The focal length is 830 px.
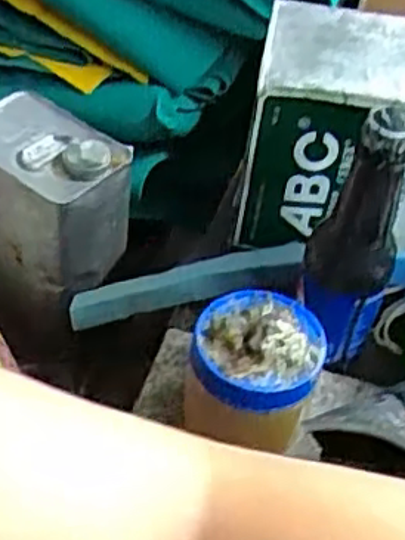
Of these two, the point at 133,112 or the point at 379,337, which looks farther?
the point at 133,112

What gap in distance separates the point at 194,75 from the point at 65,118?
0.19 m

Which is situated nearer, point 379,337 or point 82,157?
point 379,337

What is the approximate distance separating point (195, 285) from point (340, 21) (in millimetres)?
202

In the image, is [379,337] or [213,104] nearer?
[379,337]

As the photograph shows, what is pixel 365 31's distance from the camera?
0.57 meters

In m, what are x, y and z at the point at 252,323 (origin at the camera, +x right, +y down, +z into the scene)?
(0.027, 0.030, 0.461)

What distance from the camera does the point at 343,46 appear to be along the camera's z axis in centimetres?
56.2

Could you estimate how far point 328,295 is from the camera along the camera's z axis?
1.728 ft

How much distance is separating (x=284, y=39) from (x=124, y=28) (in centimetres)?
43.6

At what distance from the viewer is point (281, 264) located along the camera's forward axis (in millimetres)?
603

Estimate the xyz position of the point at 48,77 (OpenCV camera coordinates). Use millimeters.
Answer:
(-191, -235, 1036)

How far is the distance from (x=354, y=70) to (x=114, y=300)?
0.23 m

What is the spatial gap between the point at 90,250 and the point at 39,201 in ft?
0.26

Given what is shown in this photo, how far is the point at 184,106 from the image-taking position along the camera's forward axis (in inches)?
38.65

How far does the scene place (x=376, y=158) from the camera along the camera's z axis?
461 mm

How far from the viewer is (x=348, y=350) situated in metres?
0.55

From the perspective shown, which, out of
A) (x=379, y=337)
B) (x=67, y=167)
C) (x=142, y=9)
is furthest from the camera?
(x=142, y=9)

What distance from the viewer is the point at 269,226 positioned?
619mm

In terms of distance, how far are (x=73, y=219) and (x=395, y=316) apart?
32.7 cm

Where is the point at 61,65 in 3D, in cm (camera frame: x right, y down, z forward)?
(-17.2, -24.6, 102.7)

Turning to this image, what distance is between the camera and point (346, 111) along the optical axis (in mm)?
544

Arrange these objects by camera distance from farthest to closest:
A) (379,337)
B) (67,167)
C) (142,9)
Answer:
(142,9), (67,167), (379,337)
